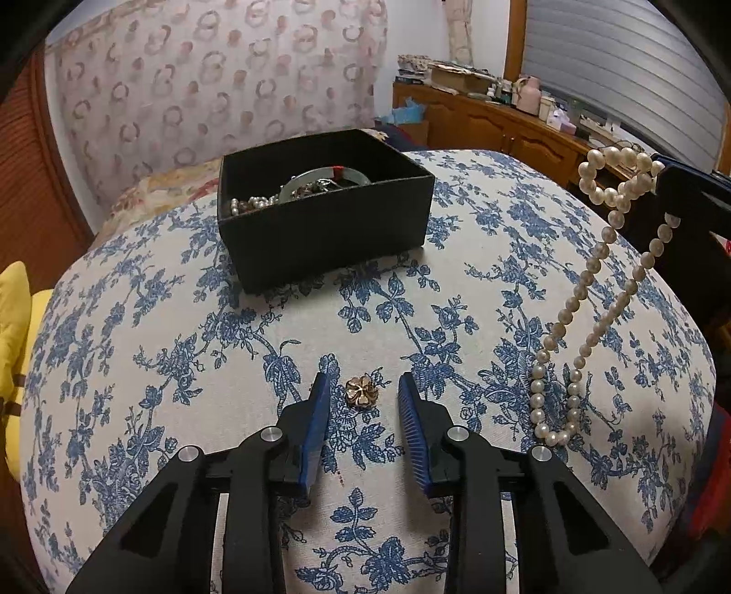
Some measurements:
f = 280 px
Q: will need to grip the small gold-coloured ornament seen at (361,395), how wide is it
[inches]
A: 0.6 inches
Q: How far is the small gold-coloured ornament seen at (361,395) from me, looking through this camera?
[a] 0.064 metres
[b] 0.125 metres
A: b
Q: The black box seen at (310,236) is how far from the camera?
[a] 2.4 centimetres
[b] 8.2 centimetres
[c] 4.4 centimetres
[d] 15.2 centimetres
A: d
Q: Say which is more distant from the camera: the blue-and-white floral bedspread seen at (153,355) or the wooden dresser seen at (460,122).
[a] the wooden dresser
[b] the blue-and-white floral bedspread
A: a
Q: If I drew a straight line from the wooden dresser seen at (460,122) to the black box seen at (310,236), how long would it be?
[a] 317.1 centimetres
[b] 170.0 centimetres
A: b
